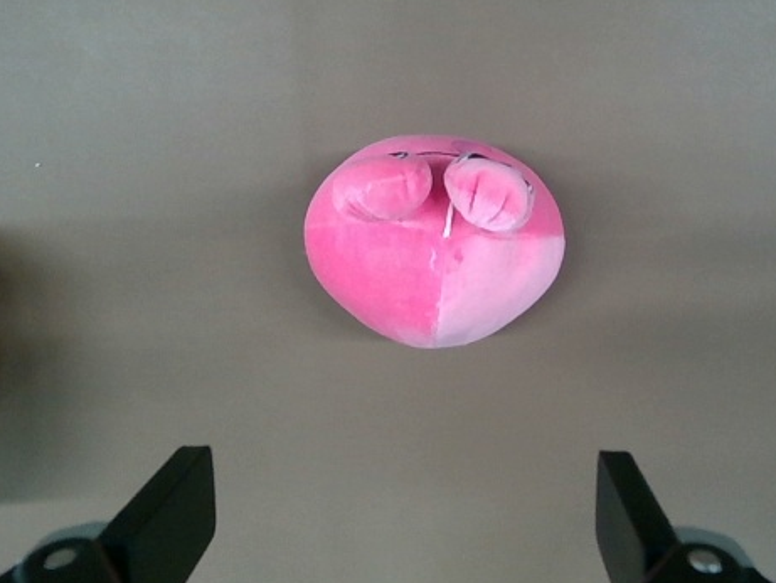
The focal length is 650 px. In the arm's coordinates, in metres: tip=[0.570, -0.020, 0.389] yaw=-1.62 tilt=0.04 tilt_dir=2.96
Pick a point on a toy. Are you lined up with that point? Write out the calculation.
Toy: pixel (435, 235)
Spot straight below the gripper: (436, 266)
Gap right in the image ≈ 0.000 m
Gap up in the image ≈ 0.020 m
Image right, in the arm's axes = (cos(yaw), sin(yaw)) = (cos(-1.62), sin(-1.62)) = (-0.049, -0.999)
Image up, in the arm's axes = (-sin(yaw), cos(yaw)) = (0.999, -0.049)
Move = gap right · image right + gap up · image up = 0.000 · (-0.049, -0.999) + 0.020 · (0.999, -0.049) = (0.020, -0.001) m
Target = tip + move = (0.570, -0.020) + (0.020, -0.001) = (0.590, -0.021) m
Length of the move = √(0.020² + (-0.001)²) = 0.02002 m
Lined up (within 0.02 m)? 0.02002 ≥ 0.02, so no
